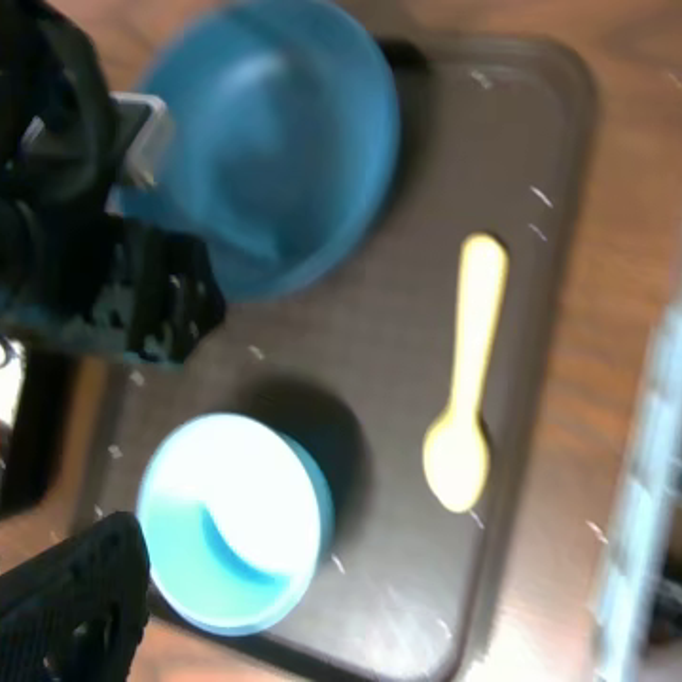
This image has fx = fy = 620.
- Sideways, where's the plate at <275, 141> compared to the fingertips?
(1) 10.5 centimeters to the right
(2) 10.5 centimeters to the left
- 2
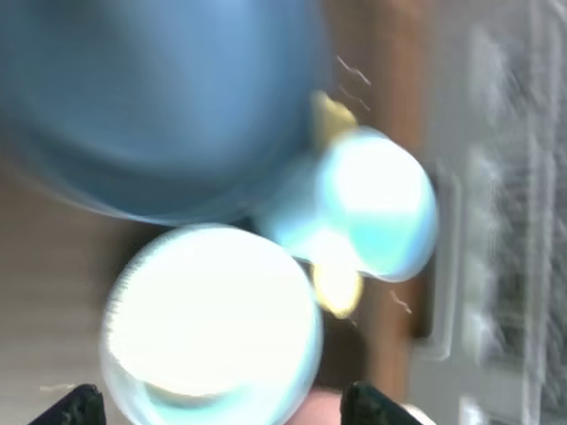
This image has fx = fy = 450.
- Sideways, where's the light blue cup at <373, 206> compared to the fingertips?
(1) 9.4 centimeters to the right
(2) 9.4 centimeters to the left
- 1
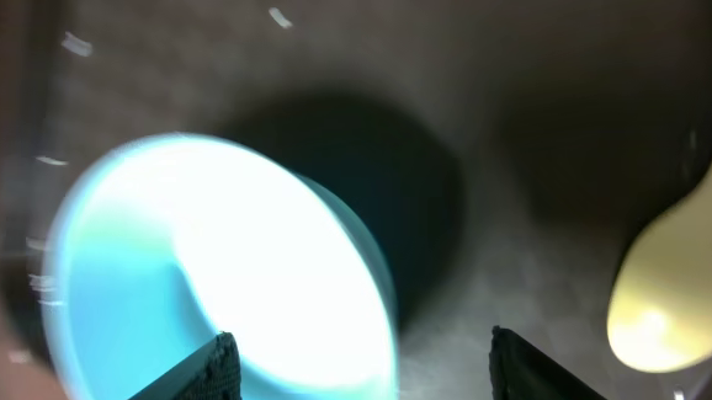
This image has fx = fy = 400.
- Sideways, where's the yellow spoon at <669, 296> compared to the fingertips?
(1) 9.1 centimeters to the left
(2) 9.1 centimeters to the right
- 2
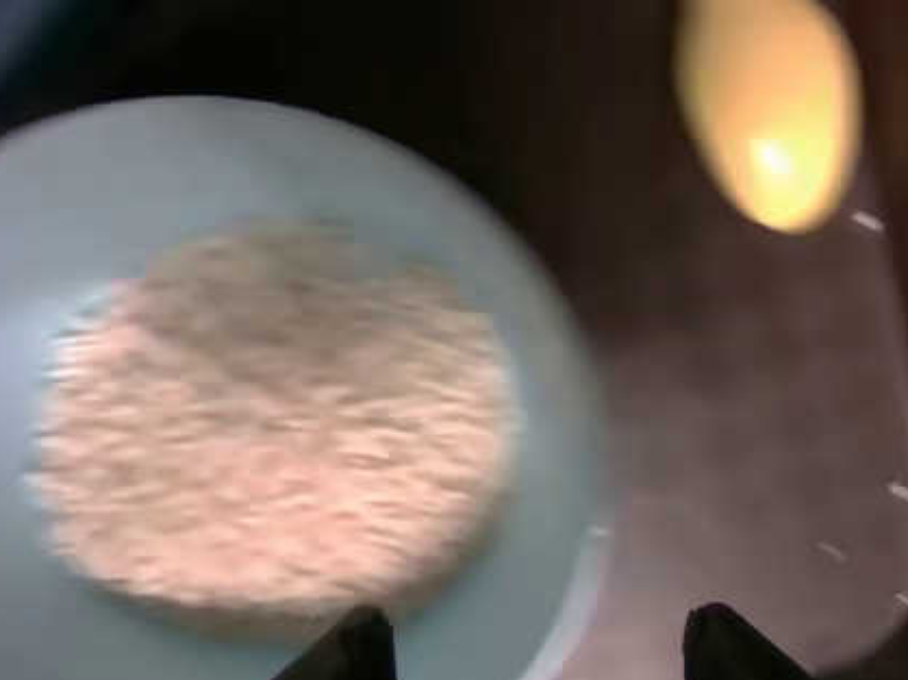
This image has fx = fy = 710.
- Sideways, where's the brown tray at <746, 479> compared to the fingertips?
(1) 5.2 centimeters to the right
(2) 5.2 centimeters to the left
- 1
